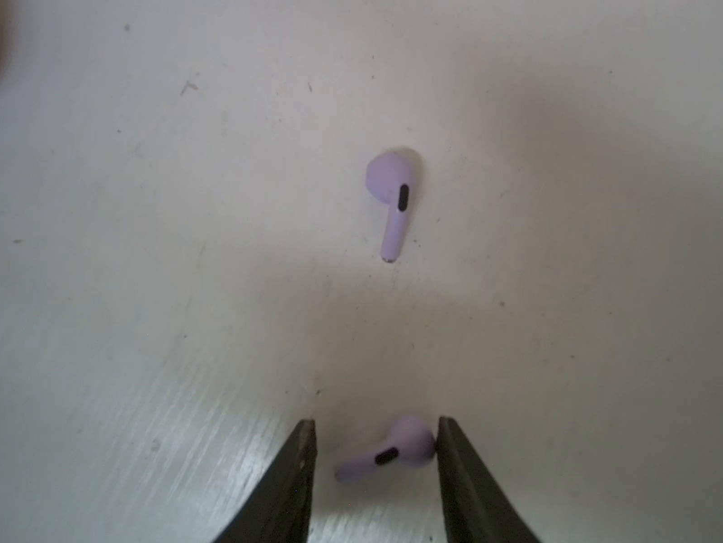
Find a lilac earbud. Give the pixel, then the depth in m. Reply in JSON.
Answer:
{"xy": [385, 453], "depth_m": 0.102}

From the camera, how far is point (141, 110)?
103 millimetres

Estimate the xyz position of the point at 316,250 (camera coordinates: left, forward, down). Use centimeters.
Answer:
(1.4, 10.3, -0.7)

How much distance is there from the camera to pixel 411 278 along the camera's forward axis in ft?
0.34

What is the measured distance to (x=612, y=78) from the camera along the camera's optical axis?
4.36 inches

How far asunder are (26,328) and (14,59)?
0.08 m

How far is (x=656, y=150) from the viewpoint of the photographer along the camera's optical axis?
0.360 ft

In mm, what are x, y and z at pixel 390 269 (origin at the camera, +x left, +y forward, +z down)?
(-11, 104, -1)

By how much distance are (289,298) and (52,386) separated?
7.4 centimetres

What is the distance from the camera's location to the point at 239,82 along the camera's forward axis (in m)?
0.10

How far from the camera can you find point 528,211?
4.21 inches

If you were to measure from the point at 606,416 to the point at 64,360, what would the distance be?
17.9cm

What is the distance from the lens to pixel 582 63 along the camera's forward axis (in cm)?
11.1

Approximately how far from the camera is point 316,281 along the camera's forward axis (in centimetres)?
10.3

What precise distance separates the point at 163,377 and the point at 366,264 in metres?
0.07
